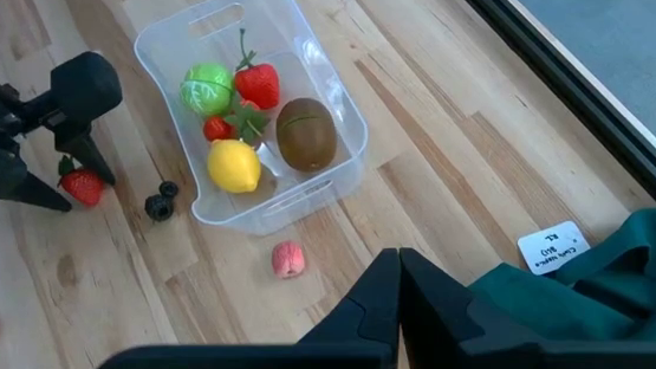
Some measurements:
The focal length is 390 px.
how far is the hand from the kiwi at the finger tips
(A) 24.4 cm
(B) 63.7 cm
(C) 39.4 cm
(A)
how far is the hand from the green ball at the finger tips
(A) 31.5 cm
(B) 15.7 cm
(A)
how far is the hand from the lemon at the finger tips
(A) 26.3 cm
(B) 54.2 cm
(A)
